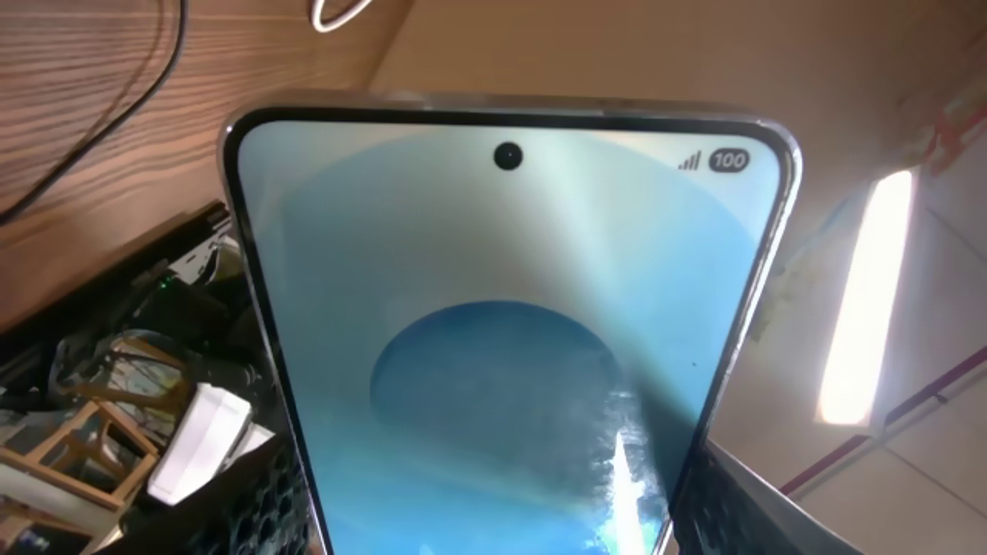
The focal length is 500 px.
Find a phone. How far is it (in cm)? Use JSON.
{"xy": [509, 247], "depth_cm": 6.9}
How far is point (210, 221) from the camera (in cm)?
52.1
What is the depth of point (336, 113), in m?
0.061
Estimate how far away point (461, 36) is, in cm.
80.4
